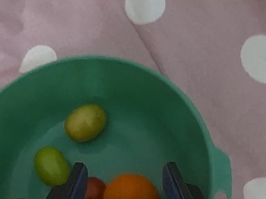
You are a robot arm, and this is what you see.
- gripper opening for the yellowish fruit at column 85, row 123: 4 centimetres
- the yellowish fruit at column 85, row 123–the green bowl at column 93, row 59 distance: 6 centimetres
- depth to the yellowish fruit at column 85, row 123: 20 centimetres
